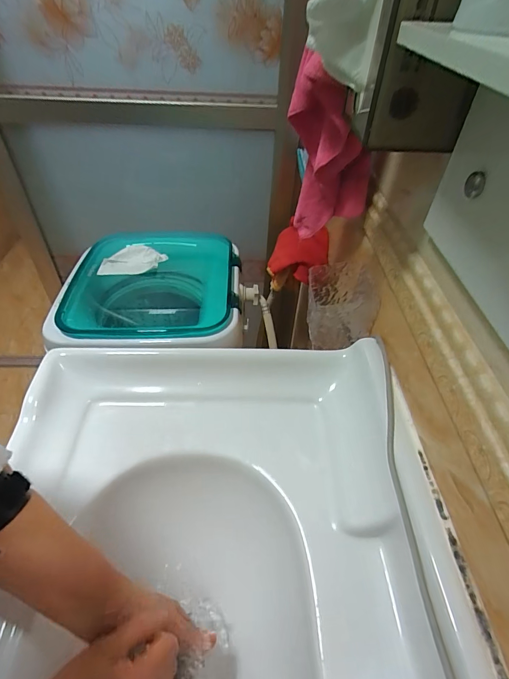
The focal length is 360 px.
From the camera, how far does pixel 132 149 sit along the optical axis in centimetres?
102.5

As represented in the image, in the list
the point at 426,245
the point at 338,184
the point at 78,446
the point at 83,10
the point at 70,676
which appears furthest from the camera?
the point at 83,10

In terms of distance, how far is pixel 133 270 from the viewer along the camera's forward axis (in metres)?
0.771

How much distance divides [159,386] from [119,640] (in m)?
0.288

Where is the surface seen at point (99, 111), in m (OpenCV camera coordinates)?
(-0.391, -0.575, 0.912)

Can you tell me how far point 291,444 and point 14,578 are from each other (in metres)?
0.339

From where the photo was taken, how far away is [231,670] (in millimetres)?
417

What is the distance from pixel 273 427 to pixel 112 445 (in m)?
0.221

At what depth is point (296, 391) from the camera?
1.738 feet

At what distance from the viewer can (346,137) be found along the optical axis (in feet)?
1.620

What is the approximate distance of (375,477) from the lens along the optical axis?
50.7cm

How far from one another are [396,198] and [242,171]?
0.723 m

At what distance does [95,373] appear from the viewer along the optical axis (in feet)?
1.713

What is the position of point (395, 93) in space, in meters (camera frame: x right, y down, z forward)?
(0.122, -0.213, 0.313)

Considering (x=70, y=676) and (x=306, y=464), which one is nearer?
(x=70, y=676)

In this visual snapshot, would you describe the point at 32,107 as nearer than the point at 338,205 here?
No

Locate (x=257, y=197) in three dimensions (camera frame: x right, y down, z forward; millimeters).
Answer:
(10, -480, 1220)

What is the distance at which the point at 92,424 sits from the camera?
495 millimetres

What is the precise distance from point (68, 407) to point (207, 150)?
0.832m

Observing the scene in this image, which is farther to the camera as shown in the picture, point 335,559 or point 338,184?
point 338,184

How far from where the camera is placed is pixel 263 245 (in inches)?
55.93

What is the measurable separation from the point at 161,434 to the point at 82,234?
100.7 cm

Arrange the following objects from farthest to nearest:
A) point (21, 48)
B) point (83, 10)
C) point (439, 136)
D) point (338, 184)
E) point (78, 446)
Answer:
point (21, 48), point (83, 10), point (338, 184), point (78, 446), point (439, 136)
